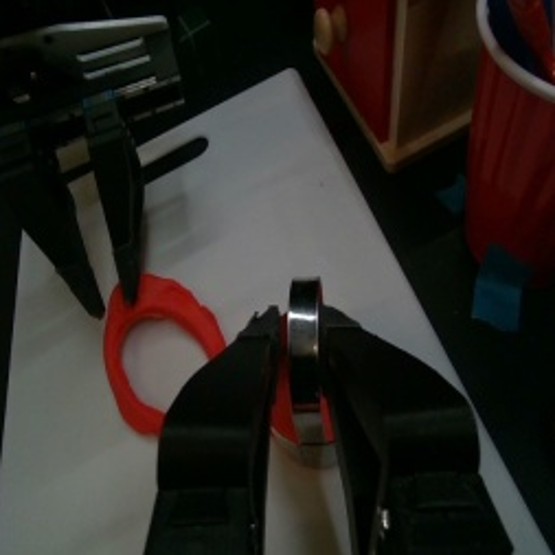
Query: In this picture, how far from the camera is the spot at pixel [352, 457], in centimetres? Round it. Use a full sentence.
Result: The distance from the camera to the spot at pixel [352, 457] is 11 centimetres.
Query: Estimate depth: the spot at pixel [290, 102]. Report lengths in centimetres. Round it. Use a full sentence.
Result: The camera is separated from the spot at pixel [290, 102] by 31 centimetres.
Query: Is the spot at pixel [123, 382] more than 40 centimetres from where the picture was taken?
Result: nope
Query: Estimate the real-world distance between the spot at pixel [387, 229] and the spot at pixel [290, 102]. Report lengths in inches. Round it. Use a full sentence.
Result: The distance from the spot at pixel [387, 229] to the spot at pixel [290, 102] is 5 inches.
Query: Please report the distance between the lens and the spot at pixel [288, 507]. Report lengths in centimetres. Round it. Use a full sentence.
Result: From where the picture was taken, the spot at pixel [288, 507] is about 18 centimetres away.
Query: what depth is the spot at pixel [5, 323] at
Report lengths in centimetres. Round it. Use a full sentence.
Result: Measured from the camera, the spot at pixel [5, 323] is 26 centimetres away.
